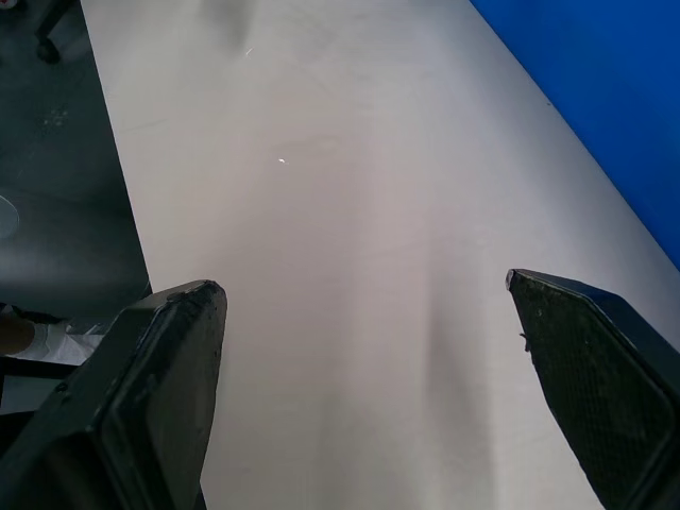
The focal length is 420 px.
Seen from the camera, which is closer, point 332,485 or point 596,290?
point 596,290

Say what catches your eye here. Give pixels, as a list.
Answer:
- tub (606, 97)

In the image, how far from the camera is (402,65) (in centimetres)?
20.6

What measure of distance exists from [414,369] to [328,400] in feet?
0.10

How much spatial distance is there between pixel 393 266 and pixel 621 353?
0.10m

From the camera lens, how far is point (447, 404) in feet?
0.44

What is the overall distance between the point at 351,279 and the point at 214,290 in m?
0.07

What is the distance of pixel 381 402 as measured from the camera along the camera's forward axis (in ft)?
0.45

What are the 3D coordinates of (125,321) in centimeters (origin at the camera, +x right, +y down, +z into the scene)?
(-3.5, 1.1, 6.7)

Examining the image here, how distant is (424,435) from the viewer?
132 millimetres

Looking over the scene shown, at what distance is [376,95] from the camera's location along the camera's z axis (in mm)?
199

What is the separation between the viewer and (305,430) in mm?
134

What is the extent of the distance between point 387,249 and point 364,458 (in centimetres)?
7.5

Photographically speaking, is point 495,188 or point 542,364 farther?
point 495,188

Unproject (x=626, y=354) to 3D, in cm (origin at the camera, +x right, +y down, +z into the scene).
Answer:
(4.2, 1.5, 6.1)

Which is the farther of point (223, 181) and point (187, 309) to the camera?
point (223, 181)

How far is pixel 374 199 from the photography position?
0.571ft

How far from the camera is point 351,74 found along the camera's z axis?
0.21 meters
